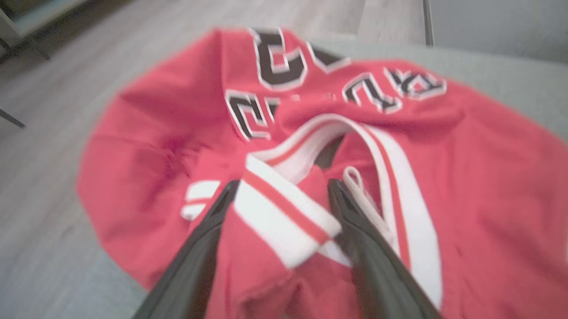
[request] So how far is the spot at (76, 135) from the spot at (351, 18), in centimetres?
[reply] 131.0 centimeters
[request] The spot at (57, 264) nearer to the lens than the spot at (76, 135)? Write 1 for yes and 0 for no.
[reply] 1
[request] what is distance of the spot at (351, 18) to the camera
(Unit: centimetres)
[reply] 107.2 centimeters
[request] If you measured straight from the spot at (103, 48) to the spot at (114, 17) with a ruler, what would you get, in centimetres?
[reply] 46.4 centimeters
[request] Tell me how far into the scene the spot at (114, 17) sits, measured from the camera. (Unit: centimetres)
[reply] 139.1 centimeters
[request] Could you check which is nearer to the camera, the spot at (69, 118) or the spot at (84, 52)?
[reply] the spot at (69, 118)
